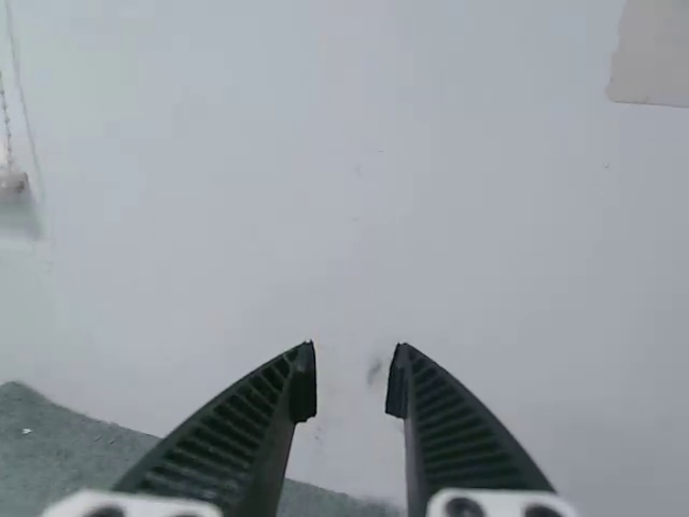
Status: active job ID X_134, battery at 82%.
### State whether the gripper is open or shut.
Open

### Tell me the distance from the camera to point 524,434. In centimeters, please. Answer in JSON.
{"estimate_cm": 35.9}

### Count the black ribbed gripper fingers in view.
Two

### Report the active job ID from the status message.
The active job ID is X_134.

### How much further from the camera does point 341,346 appear to be than point 237,22? In centimeters, please. Answer in JSON.
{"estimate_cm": 5.6}

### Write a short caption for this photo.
Robot gripper facing a blank pale surface

